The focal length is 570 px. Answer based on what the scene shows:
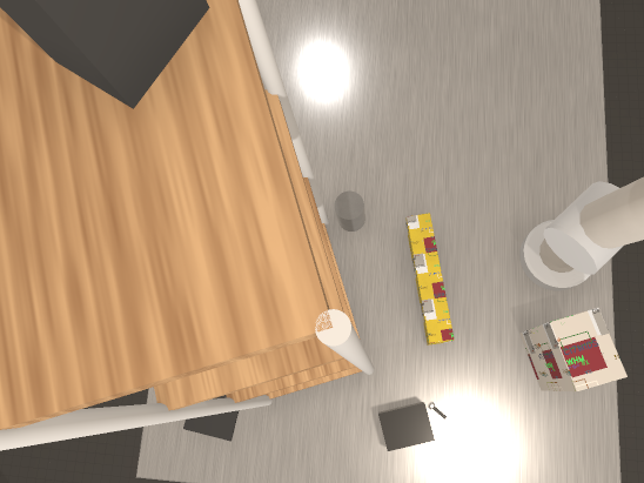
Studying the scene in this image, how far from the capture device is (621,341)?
168.0 cm

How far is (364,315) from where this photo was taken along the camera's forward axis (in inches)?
36.05

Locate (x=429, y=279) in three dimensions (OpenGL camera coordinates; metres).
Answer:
(0.164, -0.058, -0.876)

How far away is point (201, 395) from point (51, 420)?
0.566 feet

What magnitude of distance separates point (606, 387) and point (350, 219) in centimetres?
45.6

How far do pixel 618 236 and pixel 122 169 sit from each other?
0.560m

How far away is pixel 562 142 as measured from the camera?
0.951m

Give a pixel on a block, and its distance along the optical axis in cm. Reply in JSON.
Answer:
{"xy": [406, 426], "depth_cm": 81.7}

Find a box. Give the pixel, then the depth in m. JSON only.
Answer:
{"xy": [574, 353], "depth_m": 0.713}

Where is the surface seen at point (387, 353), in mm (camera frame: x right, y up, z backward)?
(102, -175, -898)

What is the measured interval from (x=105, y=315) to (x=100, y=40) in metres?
0.122

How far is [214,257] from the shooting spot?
0.875 ft

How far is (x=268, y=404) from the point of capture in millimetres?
886

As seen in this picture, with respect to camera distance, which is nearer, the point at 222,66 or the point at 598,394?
the point at 222,66

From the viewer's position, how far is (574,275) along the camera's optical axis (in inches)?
33.98

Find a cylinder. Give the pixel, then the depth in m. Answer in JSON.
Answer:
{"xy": [350, 210], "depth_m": 0.885}

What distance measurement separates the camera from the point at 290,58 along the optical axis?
3.422 feet

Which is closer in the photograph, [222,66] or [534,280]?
[222,66]

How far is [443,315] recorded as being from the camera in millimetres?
861
